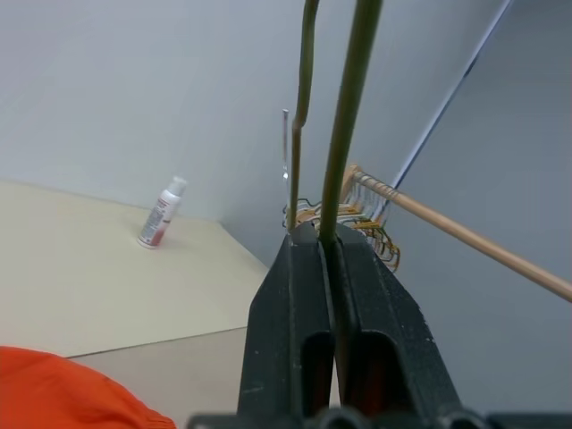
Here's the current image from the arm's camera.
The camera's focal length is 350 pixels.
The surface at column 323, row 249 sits 75 millimeters from the camera.
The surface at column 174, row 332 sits 463 millimeters from the camera.
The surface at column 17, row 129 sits 526 millimeters from the camera.
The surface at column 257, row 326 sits 64 millimeters from the camera.
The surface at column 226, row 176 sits 873 millimeters from the camera.
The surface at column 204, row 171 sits 816 millimeters from the camera.
